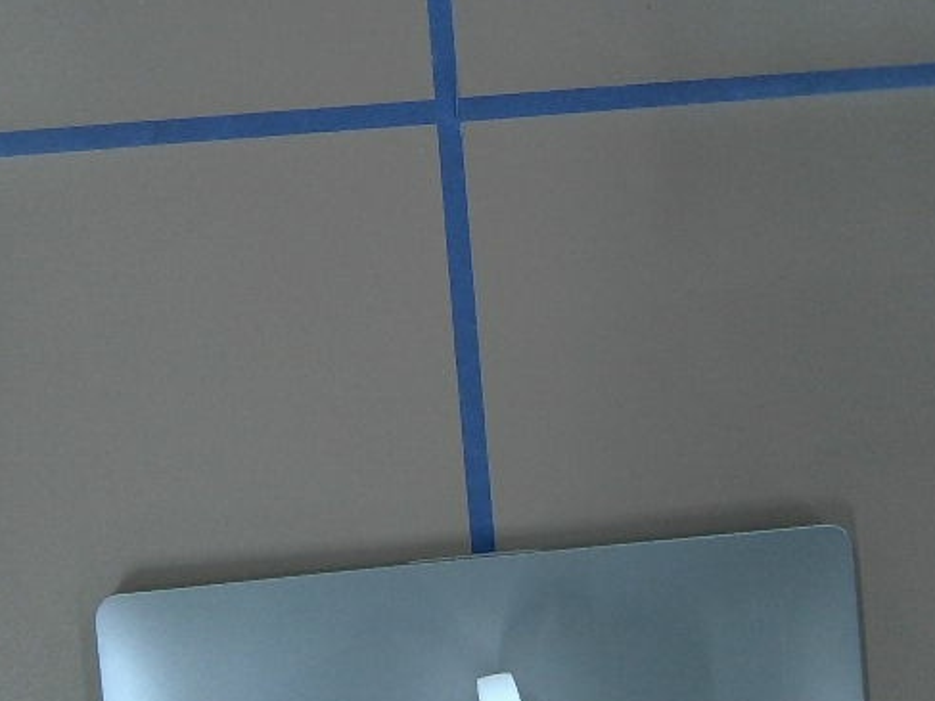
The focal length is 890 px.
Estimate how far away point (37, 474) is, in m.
0.361
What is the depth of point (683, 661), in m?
0.359
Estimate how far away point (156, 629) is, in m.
0.355
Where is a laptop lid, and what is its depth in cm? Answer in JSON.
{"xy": [278, 678], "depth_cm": 35.6}
